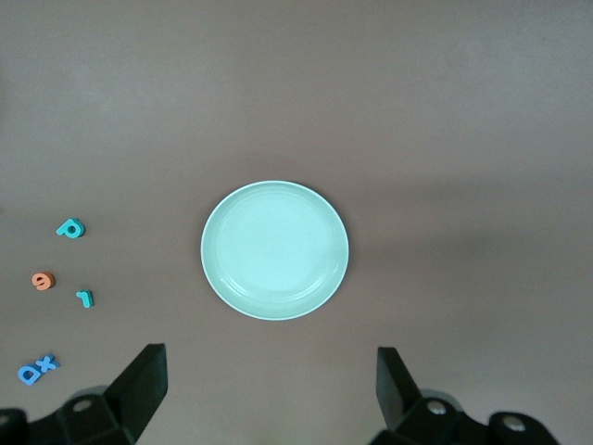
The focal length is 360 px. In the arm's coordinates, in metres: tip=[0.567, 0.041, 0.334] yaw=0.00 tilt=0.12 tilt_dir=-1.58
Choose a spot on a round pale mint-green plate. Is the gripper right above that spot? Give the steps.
Round pale mint-green plate: at (274, 240)
Where the gripper would land: (288, 210)
Gap right in the image: about -0.019 m
Gap up in the image: about -0.042 m
Image right, in the arm's axes = (cos(yaw), sin(yaw)) = (cos(0.00), sin(0.00)) = (1.000, 0.000)
Image up, in the arm's axes = (-sin(yaw), cos(yaw)) = (0.000, 1.000)
Move = gap right * image right + gap up * image up = -0.019 * (1.000, 0.000) + (-0.042) * (0.000, 1.000) = (-0.019, -0.042) m
Goal = tip + move = (0.567, 0.041) + (-0.019, -0.042) = (0.548, -0.001) m
Length of the move = sqrt((-0.019)^2 + (-0.042)^2) = 0.046 m
Lined up (within 0.02 m)? 0.046 >= 0.02, so no
